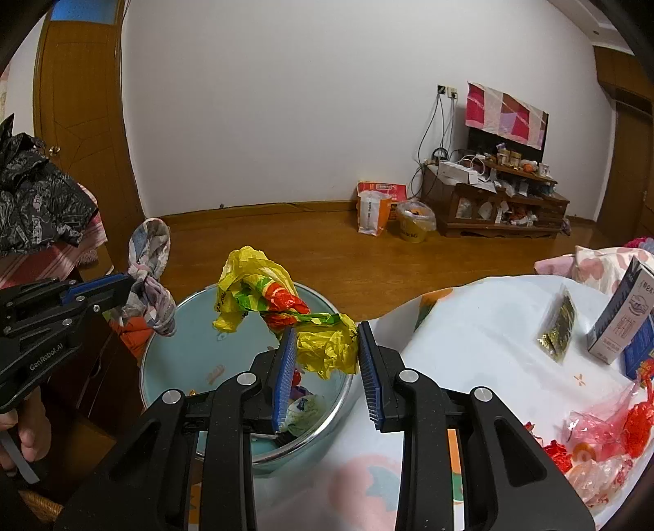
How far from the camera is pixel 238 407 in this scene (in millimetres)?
61

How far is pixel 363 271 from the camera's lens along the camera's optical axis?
1.325 meters

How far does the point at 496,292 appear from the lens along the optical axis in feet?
0.829

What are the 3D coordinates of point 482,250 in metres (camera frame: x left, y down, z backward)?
(-1.071, -0.117, -1.452)

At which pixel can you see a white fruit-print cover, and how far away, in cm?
[469, 327], 21.7 cm

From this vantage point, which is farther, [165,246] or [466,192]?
[466,192]

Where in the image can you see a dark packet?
(557, 327)

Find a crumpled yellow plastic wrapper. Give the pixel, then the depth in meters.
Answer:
(327,346), 0.109 meters

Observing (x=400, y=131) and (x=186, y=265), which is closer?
(x=186, y=265)

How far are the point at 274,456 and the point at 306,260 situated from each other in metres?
1.281

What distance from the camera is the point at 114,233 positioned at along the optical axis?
4.454 ft

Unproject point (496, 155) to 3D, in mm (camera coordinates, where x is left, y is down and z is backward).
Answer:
(-1334, -869, -1466)

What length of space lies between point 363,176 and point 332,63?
90.2cm

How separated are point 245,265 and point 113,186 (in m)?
1.978

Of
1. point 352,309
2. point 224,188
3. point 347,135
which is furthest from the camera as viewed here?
point 224,188

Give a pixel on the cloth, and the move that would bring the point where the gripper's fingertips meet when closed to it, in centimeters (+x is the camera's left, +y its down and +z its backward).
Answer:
(151, 277), offset (12.7, -2.9, -2.6)

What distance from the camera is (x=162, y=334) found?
5.62 inches

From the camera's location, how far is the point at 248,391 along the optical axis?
7.0 cm

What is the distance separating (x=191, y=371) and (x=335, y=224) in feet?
5.140

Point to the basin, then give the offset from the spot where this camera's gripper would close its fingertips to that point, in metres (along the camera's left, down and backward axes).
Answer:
(171,363), offset (0.179, 0.076, -0.113)

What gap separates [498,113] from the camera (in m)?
1.305

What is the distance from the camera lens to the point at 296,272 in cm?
132.8

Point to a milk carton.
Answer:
[625,315]
